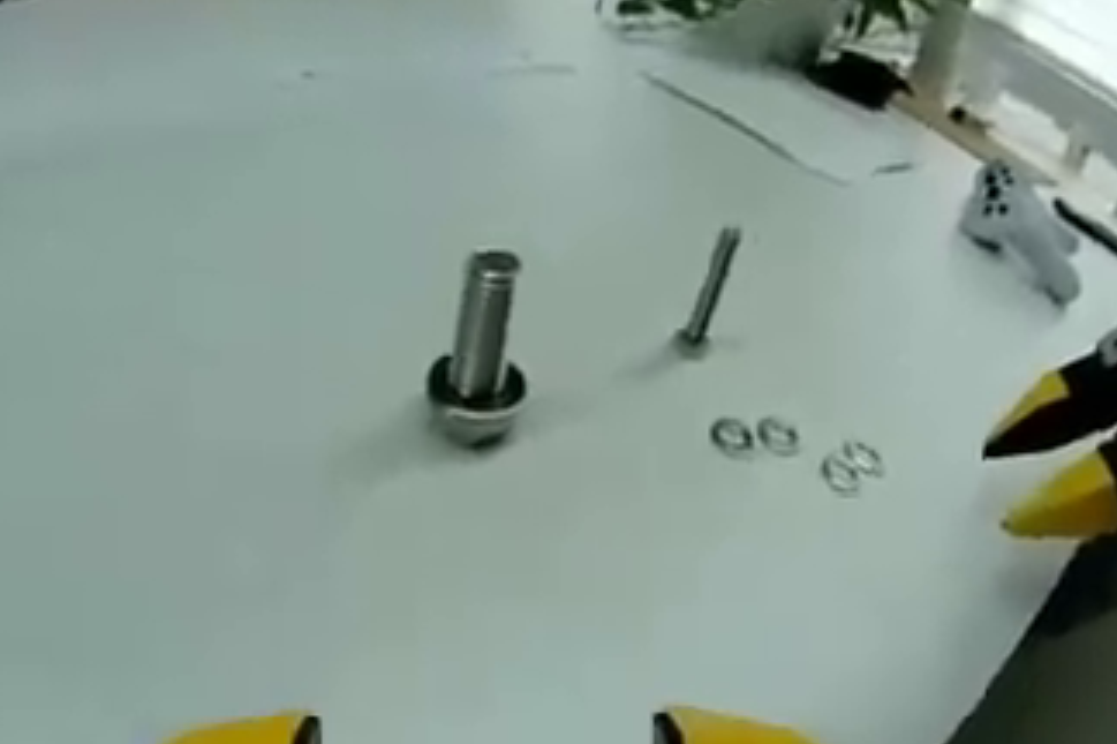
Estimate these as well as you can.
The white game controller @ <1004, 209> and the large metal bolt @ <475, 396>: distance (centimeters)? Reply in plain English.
It's about 54 centimeters.
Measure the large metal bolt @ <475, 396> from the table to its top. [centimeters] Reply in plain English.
Its top is 7 centimeters up.
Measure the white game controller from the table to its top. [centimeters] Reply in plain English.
It's 5 centimeters tall.
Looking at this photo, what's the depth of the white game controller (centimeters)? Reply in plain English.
49 centimeters.
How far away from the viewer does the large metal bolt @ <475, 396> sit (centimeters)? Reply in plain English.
Around 25 centimeters.
